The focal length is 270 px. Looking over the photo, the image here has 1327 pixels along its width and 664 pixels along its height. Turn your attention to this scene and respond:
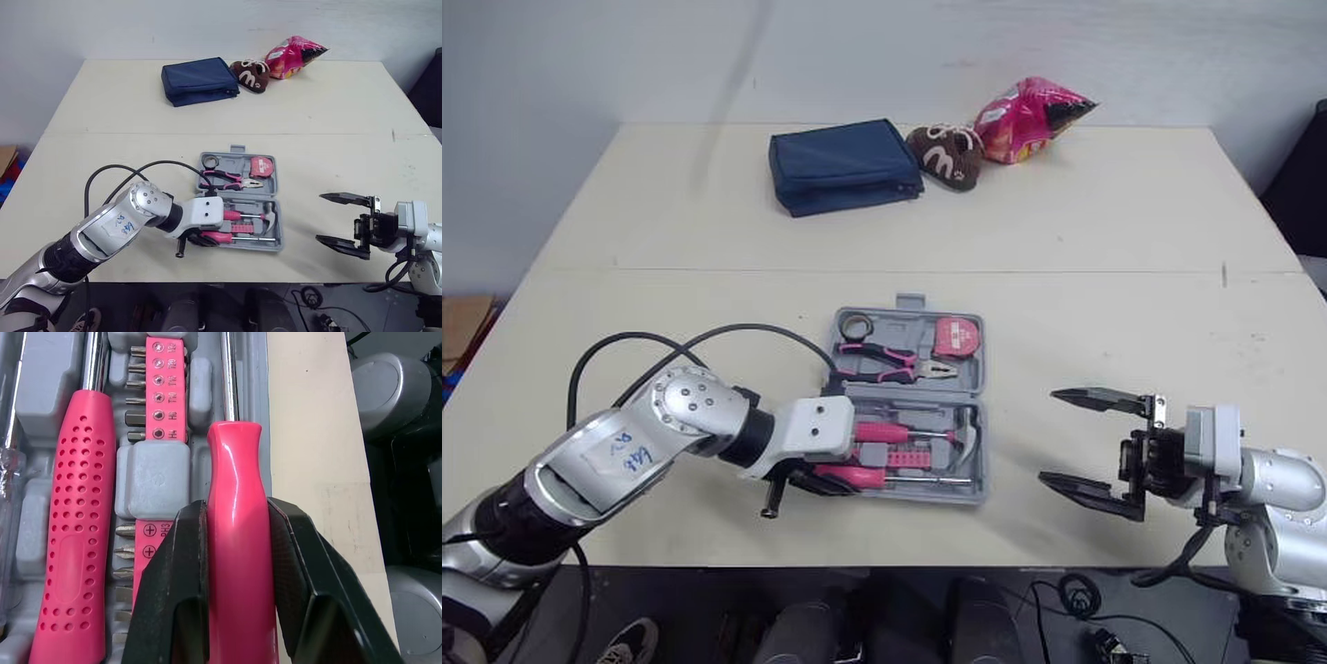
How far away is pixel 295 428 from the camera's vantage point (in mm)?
131

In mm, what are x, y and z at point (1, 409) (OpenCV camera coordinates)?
(-84, -34, 103)

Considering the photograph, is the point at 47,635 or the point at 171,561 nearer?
the point at 171,561

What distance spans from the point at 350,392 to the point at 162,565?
0.130m

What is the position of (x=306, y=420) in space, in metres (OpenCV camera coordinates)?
(0.041, -0.038, 0.133)

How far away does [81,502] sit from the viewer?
0.095 m

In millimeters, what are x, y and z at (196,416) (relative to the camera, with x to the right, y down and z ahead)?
(-10, -33, 109)

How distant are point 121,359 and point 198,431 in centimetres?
4.5

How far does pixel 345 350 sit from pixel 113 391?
119 millimetres

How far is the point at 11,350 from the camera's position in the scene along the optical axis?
4.12 inches

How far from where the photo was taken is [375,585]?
123 millimetres

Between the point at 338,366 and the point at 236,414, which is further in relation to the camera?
the point at 338,366

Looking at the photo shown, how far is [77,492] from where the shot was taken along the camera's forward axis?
9.4 centimetres

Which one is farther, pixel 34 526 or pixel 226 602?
pixel 34 526

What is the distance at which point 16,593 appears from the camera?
3.82 inches

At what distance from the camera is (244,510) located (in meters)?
0.083

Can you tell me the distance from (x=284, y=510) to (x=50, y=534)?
0.262 feet

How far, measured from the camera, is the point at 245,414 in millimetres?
115

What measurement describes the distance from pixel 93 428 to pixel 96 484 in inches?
0.82

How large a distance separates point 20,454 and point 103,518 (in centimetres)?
4.1

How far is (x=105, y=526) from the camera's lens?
3.85 inches

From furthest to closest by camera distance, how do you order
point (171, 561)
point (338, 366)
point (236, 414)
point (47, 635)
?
point (338, 366) > point (236, 414) > point (47, 635) > point (171, 561)

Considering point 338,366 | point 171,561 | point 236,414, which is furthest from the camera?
point 338,366
